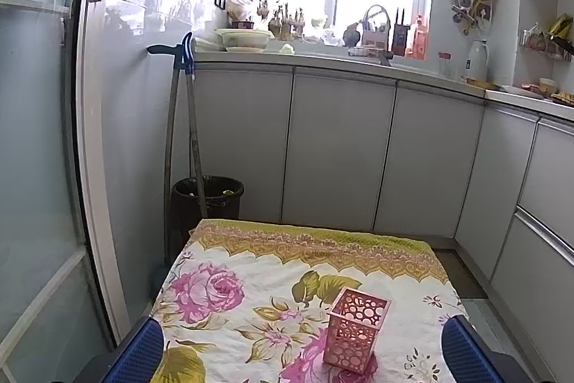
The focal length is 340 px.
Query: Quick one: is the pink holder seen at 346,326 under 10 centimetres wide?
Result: yes
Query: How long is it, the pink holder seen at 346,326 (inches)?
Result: approx. 4.8 inches
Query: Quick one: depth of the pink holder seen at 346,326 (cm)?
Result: approx. 46.3 centimetres
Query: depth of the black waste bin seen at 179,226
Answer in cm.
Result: approx. 118.4 centimetres
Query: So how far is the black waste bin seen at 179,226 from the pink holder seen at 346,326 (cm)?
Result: approx. 89.4 centimetres
